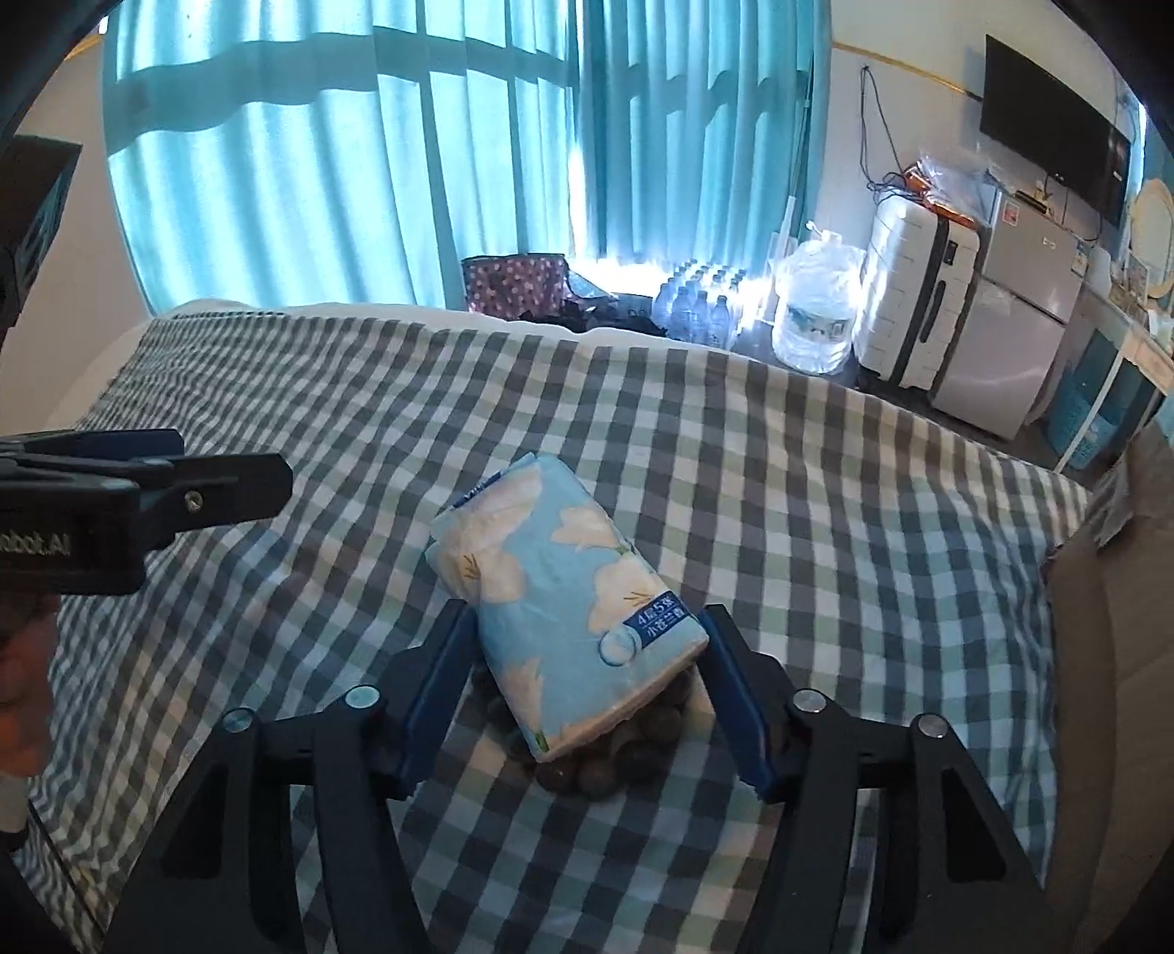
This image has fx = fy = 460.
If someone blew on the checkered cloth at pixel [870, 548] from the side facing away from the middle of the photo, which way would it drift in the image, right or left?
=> left
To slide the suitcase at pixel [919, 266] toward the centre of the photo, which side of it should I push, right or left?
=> right
